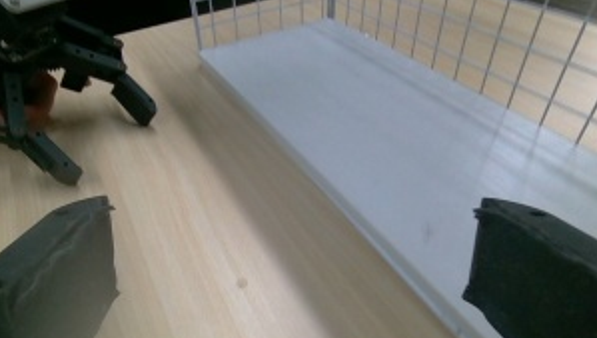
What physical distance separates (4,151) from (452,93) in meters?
0.358

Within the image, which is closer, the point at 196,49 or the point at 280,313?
the point at 280,313

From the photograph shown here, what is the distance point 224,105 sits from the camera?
376mm

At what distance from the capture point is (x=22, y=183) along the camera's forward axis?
29.6 centimetres

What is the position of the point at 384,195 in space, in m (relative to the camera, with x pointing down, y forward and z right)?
(0.016, 0.262, 0.050)

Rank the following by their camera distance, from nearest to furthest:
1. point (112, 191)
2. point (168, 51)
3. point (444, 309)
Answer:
point (444, 309) → point (112, 191) → point (168, 51)

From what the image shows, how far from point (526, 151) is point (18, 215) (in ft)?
1.100

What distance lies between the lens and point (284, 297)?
0.222 meters

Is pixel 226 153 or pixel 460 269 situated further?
pixel 226 153

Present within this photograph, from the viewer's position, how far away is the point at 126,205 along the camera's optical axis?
0.278 meters

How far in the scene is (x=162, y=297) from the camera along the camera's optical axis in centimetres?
22.1

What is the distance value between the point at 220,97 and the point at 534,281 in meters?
0.338

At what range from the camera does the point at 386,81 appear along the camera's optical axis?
37.3cm

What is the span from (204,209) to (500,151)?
194mm

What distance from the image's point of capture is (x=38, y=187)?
292 mm

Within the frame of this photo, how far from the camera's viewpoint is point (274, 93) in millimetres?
361

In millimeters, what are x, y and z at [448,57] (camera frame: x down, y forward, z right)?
(-102, 420, 136)

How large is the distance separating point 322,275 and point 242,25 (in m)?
0.364

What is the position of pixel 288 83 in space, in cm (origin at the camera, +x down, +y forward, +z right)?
(-7.3, 37.5, -0.9)

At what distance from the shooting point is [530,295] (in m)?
0.083

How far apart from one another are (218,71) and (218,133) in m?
0.081

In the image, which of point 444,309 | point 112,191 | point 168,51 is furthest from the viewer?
point 168,51

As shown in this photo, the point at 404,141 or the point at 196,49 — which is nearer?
the point at 404,141
